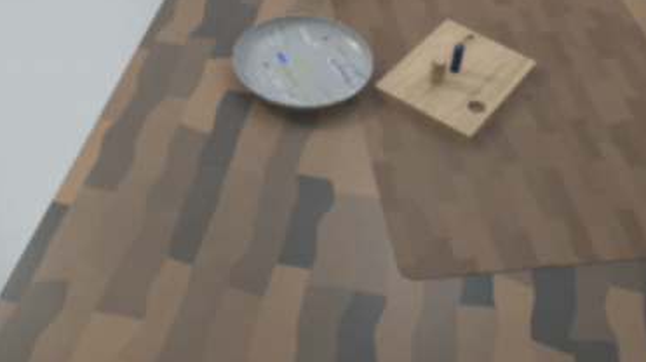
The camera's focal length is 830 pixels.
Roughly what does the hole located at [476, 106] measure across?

~2.2 cm

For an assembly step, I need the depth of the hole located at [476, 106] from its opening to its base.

~1.0 cm

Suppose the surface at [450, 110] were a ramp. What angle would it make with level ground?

~0°

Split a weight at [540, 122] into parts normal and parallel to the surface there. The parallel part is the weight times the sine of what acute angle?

~0°

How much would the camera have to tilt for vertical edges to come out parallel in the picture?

~49°

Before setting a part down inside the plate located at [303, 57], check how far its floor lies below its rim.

~2.0 cm

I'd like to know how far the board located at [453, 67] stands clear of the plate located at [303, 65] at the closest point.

~1.0 cm

